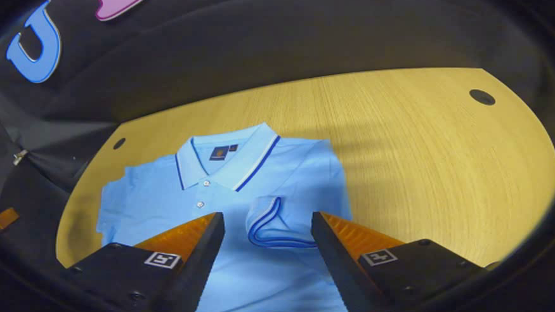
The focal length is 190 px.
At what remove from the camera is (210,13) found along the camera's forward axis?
0.20 metres

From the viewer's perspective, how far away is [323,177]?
8.48 inches

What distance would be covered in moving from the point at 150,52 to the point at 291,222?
0.40 meters

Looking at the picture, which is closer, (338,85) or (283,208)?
(283,208)

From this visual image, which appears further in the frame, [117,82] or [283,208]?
[117,82]

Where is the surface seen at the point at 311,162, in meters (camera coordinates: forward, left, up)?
(0.232, -0.042, -0.009)

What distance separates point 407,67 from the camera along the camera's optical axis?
1.015 ft

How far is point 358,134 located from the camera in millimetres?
244

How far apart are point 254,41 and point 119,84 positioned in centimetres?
33.6

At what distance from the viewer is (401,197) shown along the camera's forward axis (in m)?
0.17

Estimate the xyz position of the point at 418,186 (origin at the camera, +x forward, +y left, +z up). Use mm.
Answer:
(172, -167, -43)

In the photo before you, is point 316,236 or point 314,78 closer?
point 316,236

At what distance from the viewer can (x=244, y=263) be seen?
16.4 centimetres

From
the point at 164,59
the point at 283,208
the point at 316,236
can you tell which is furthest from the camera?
the point at 164,59

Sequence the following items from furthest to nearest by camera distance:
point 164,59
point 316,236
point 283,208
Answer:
point 164,59, point 283,208, point 316,236

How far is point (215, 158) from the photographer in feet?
0.90

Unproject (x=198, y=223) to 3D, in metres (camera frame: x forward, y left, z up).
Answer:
(0.123, 0.056, -0.057)

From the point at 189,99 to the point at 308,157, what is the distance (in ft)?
1.13

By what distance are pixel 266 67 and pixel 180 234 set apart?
0.35 meters

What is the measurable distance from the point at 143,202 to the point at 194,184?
4.30 inches

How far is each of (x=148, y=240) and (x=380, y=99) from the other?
0.36 m

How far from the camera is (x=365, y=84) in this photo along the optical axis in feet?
1.04

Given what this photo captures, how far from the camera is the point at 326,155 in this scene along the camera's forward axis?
0.767 ft
